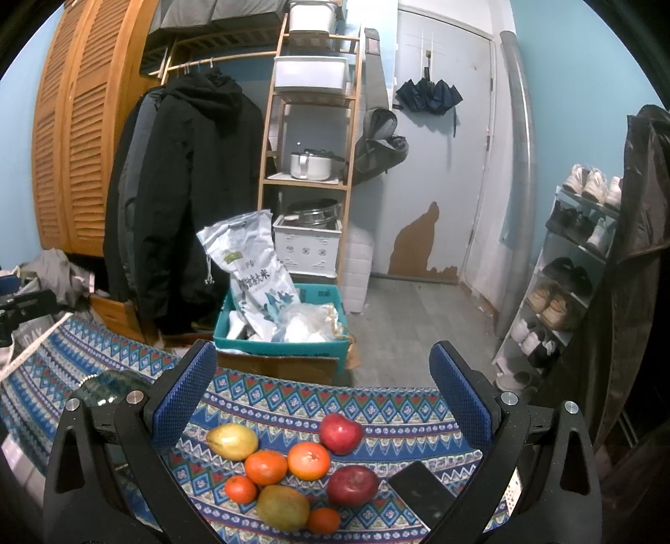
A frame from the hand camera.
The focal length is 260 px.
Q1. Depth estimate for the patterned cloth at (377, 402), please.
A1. Approximately 43.3 cm.

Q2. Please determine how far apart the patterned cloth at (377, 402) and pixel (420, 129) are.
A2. Approximately 152.3 cm.

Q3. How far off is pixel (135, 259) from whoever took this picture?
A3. Approximately 59.8 cm.

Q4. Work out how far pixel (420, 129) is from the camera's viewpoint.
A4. Approximately 134.5 cm.

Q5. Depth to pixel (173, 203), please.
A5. Approximately 59.4 cm.

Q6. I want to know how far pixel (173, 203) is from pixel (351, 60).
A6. Approximately 90.3 cm.

